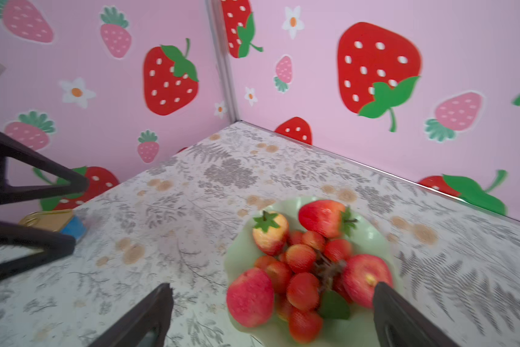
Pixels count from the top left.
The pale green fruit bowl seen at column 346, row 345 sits 7.8 in from the gripper's fingertips.
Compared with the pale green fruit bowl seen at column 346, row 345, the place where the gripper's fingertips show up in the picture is higher.
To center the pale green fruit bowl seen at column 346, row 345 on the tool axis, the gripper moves 3.3 in right and 6.7 in down.
